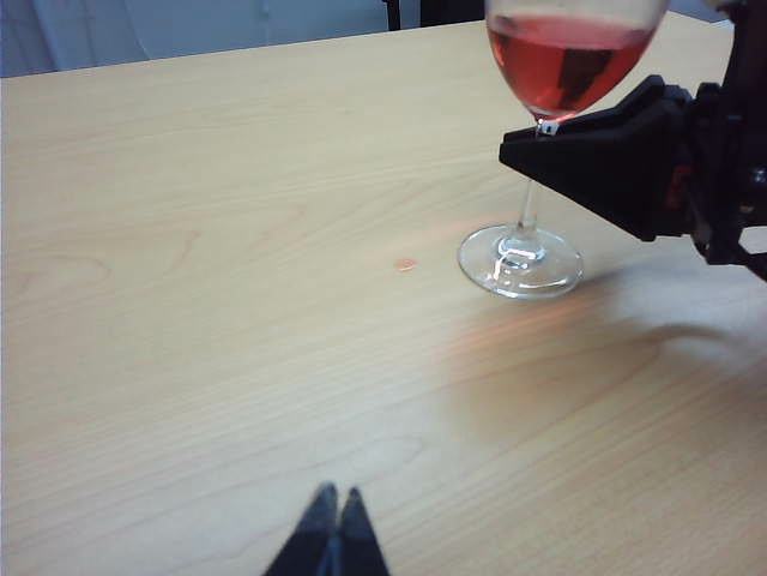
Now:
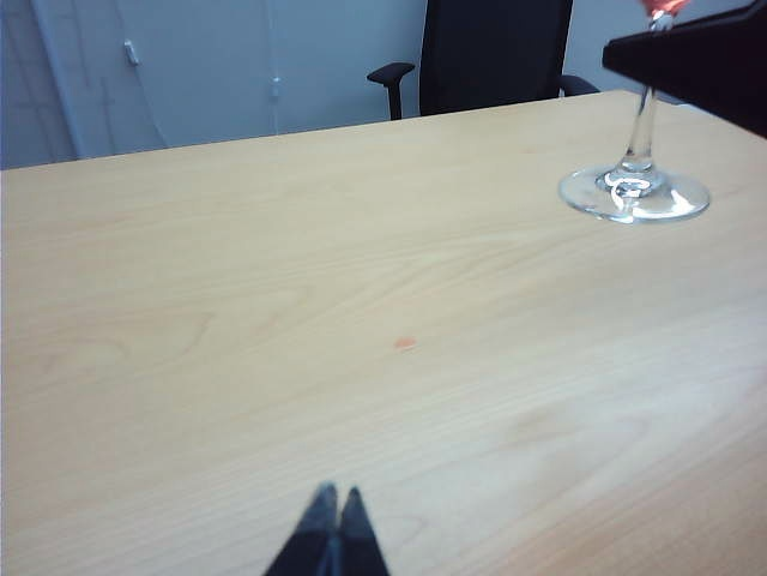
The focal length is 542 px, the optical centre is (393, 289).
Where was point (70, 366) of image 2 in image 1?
[48, 284]
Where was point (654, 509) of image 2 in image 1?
[662, 433]
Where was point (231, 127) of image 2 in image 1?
[218, 43]
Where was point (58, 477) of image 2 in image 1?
[38, 397]
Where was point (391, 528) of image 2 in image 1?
[389, 450]
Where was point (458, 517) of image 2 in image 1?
[458, 439]
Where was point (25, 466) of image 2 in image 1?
[3, 386]
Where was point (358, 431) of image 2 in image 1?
[355, 353]
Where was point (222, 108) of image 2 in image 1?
[207, 21]
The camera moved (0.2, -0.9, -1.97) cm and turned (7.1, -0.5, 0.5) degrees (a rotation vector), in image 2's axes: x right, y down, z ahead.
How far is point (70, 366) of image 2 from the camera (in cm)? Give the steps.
In image 1: (48, 284)
Lens distortion: small
Without the rotation = (48, 284) rotated by (-7.1, 0.5, -0.5) degrees = (53, 354)
Disparity in x = 53 − 70 = -17 px
Pixels from centre = 53 − 393 = -340 px
Depth = (focal length × move right − pixels from centre × move ahead) ÷ disparity = (542 × 0.2 − (-340) × (-1.97)) ÷ (-17) = (108.4 − 669.8) ÷ (-17) = -561.4 ÷ (-17) = 33.0 cm
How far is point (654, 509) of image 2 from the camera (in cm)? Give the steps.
In image 1: (662, 433)
Lens distortion: small
Without the rotation = (662, 433) rotated by (-7.1, 0.5, -0.5) degrees = (681, 506)
Disparity in x = 681 − 654 = 27 px
Pixels from centre = 681 − 393 = 288 px
Depth = (focal length × move right − pixels from centre × move ahead) ÷ disparity = (542 × 0.2 − 288 × (-1.97)) ÷ 27 = (108.4 − (-567.36)) ÷ 27 = 675.76 ÷ 27 = 25.0 cm
